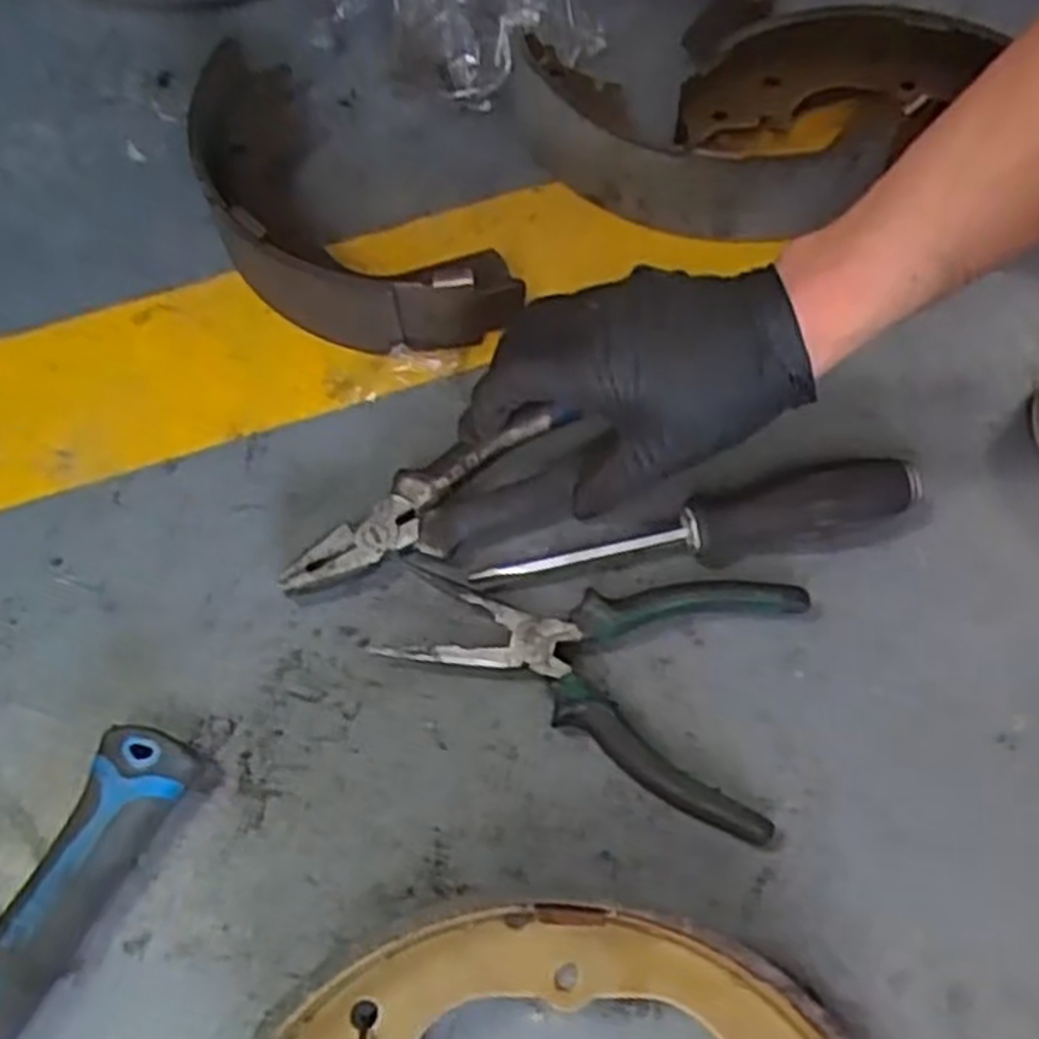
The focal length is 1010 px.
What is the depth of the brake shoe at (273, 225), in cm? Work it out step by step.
Edges: (202, 68), (500, 329)
Real size across the line of sight ≈ 21.7 cm
Apparent size = √((500 - 202)² + (329 - 68)²) = 396 px
Distance from the camera = focal length × real size / apparent size = 1010 × 21.7 / 396 = 55.3 cm
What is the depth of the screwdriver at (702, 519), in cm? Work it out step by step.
Edges: (474, 581), (912, 465)
Real size across the line of sight ≈ 21.3 cm
Apparent size = √((912 - 474)² + (581 - 465)²) = 453 px
Distance from the camera = focal length × real size / apparent size = 1010 × 21.3 / 453 = 47.5 cm
